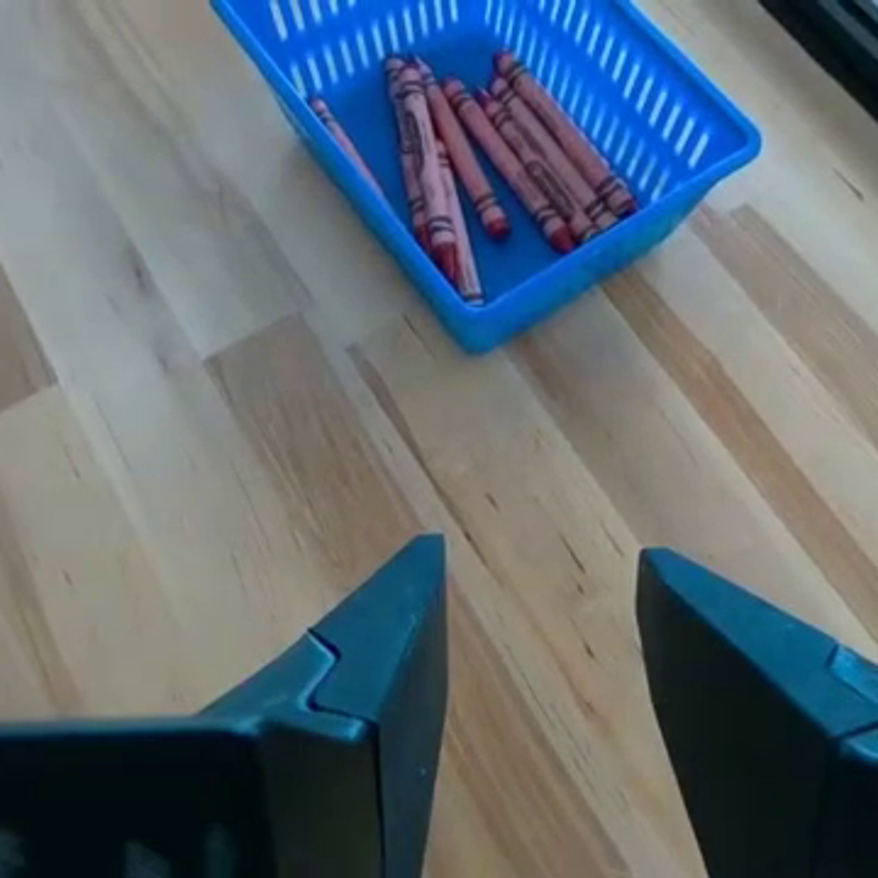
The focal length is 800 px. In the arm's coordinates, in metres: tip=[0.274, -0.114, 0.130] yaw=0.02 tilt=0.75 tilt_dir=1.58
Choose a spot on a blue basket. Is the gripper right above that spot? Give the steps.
Blue basket: at (676, 137)
Going straight down, the gripper lands at: (520, 677)
Error right in the picture ~ 0.053 m
Error up in the picture ~ 0.172 m
Picture right, in the arm's axes = (cos(yaw), sin(yaw)) = (cos(0.02), sin(0.02)) = (1.000, 0.020)
Picture up, in the arm's axes = (-sin(yaw), cos(yaw)) = (-0.020, 1.000)
Move = error right * picture right + error up * picture up = 0.053 * (1.000, 0.020) + 0.172 * (-0.020, 1.000) = (0.050, 0.173) m
Goal = tip + move = (0.274, -0.114) + (0.050, 0.173) = (0.324, 0.059) m
Length of the move = sqrt(0.050**2 + 0.173**2) = 0.180 m
Lined up (within 0.02 m)? 0.180 >= 0.02, so no
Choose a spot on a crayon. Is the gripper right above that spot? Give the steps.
Crayon: at (579, 147)
Going straight down, the gripper lands at: (520, 677)
Error right in the picture ~ 0.024 m
Error up in the picture ~ 0.188 m
Picture right, in the arm's axes = (cos(yaw), sin(yaw)) = (cos(0.02), sin(0.02)) = (1.000, 0.020)
Picture up, in the arm's axes = (-sin(yaw), cos(yaw)) = (-0.020, 1.000)
Move = error right * picture right + error up * picture up = 0.024 * (1.000, 0.020) + 0.188 * (-0.020, 1.000) = (0.020, 0.188) m
Goal = tip + move = (0.274, -0.114) + (0.020, 0.188) = (0.294, 0.074) m
Length of the move = sqrt(0.020**2 + 0.188**2) = 0.189 m
Lined up (within 0.02 m)? 0.189 >= 0.02, so no
